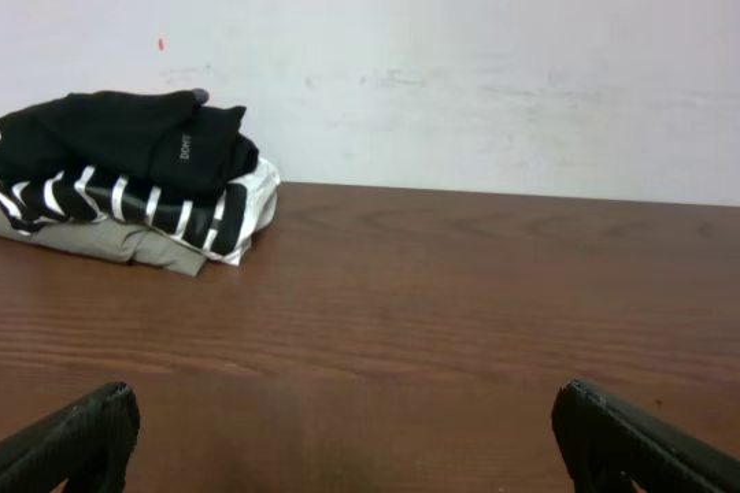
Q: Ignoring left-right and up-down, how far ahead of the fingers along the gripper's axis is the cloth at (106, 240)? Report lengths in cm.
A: 28.8
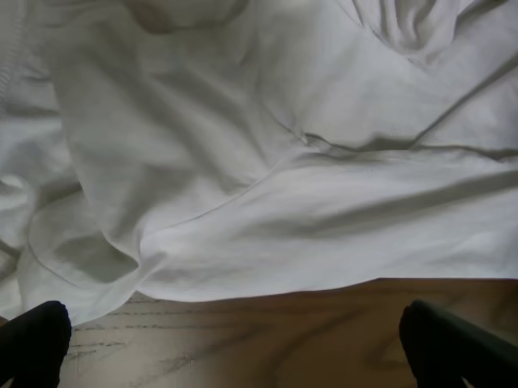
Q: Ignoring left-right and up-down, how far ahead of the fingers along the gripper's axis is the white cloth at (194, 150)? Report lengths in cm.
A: 13.1
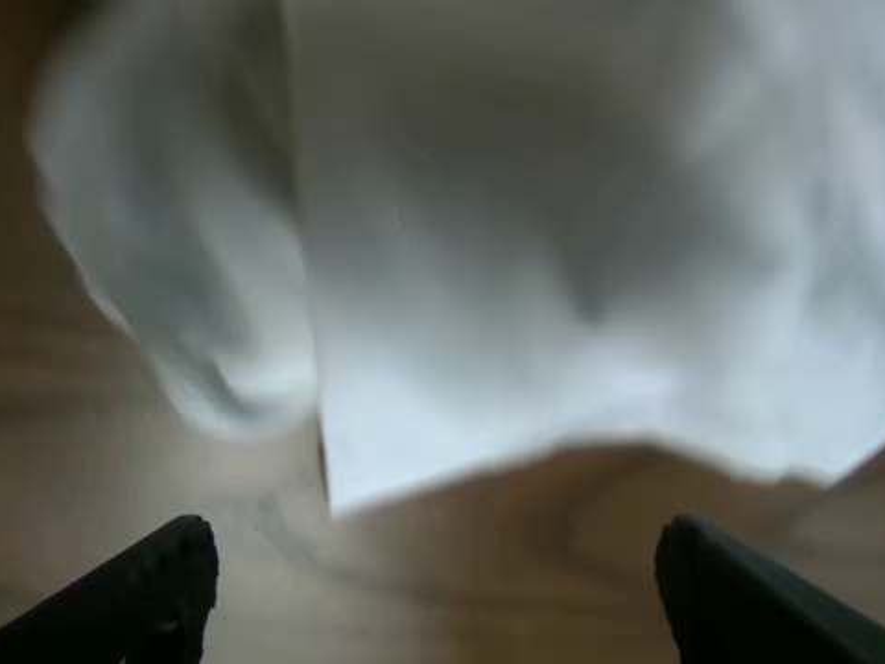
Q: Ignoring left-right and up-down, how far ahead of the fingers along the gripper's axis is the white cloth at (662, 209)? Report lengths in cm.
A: 10.6
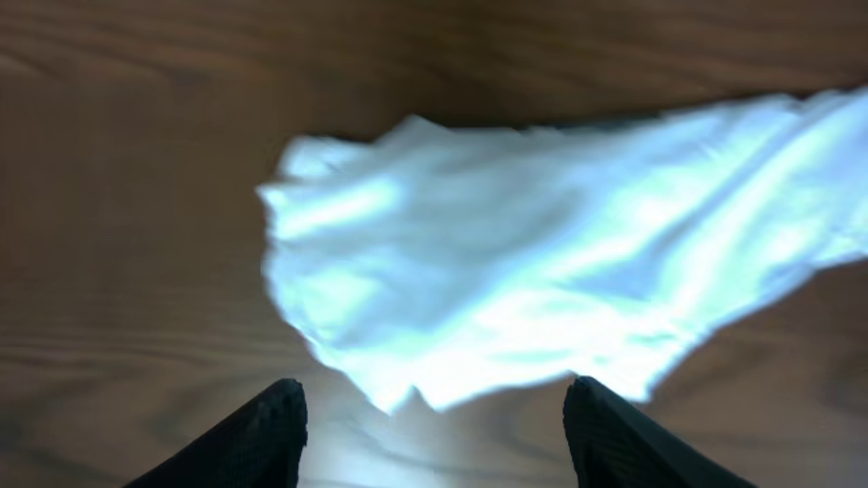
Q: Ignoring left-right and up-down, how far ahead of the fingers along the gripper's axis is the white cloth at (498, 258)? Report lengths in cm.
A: 16.5
